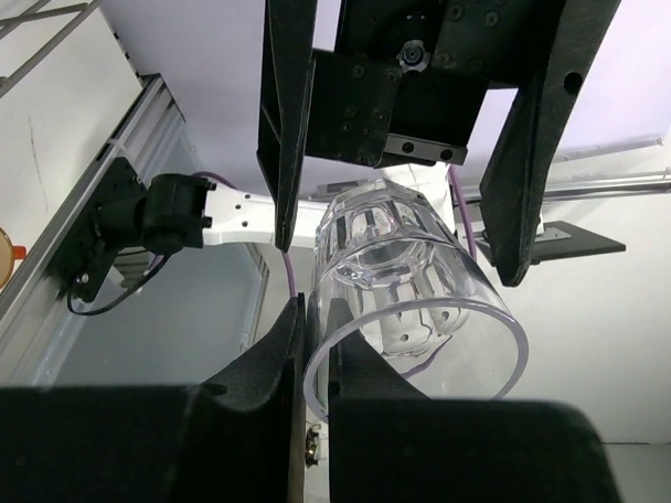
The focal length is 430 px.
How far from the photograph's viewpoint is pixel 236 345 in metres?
0.92

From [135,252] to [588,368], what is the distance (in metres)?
1.36

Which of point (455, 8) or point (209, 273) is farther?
point (209, 273)

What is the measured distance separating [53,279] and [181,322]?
10.49 inches

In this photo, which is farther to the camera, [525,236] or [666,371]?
[666,371]

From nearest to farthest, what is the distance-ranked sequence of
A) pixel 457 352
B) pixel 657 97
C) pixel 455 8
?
1. pixel 457 352
2. pixel 455 8
3. pixel 657 97

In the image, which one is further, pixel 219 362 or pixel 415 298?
pixel 219 362

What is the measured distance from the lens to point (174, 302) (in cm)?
70.1

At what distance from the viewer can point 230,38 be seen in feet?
2.11

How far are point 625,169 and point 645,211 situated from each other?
0.14m

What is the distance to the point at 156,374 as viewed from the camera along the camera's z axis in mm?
638

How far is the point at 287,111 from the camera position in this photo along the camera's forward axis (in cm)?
15.0

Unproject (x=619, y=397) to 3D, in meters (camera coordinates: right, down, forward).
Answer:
(0.982, 0.505, 1.458)

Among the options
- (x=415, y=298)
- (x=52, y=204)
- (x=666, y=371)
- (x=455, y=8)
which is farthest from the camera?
(x=666, y=371)

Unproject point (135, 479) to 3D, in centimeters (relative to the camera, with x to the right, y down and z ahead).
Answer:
(-1.4, 1.6, 2.9)

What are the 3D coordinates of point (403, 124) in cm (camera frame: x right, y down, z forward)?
(3.3, -6.2, 21.2)

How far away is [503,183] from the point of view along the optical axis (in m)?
0.17

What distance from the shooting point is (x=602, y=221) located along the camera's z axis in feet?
2.96

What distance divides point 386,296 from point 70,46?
1.929 feet

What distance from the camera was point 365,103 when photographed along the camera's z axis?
0.628 feet

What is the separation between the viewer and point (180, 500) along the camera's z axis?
0.03 m

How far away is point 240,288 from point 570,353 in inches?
39.52

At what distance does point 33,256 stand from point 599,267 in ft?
3.60
